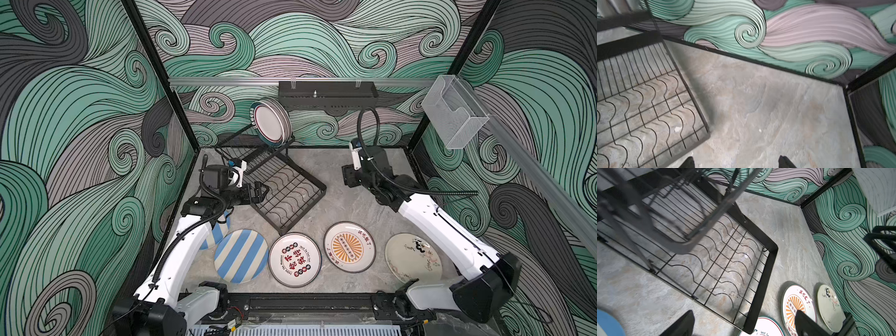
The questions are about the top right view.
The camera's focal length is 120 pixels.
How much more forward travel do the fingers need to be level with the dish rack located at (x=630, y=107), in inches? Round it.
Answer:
10
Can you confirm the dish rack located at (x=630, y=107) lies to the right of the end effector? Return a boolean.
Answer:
False
